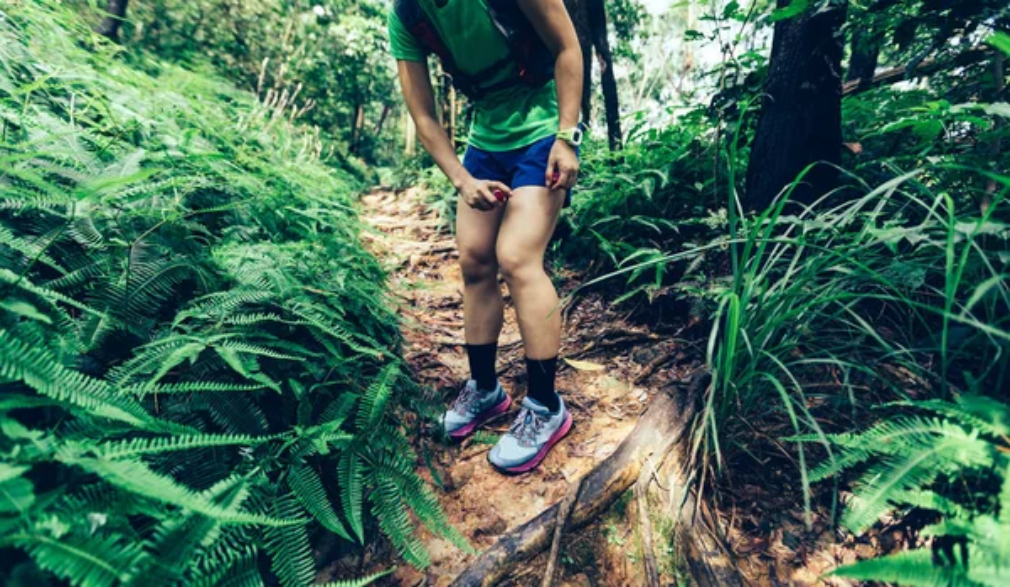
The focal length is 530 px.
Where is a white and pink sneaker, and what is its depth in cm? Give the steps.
Pixel: (531, 438)
Edge pixels: (495, 468), (564, 407)
Size in the image = sqrt((564 - 495)^2 + (468 - 407)^2) = 92 px
True size ≈ 24.6 cm
Depth = focal length * true size / size in the image = 530 * 24.6 / 92 = 141.7 cm
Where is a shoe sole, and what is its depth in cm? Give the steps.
Pixel: (541, 453)
Edge pixels: (505, 473), (571, 424)
Size in the image = sqrt((571 - 505)^2 + (473 - 424)^2) = 82 px
True size ≈ 21.7 cm
Depth = focal length * true size / size in the image = 530 * 21.7 / 82 = 140.3 cm
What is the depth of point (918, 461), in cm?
82.5
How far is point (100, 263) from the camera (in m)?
1.142
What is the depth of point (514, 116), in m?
1.457
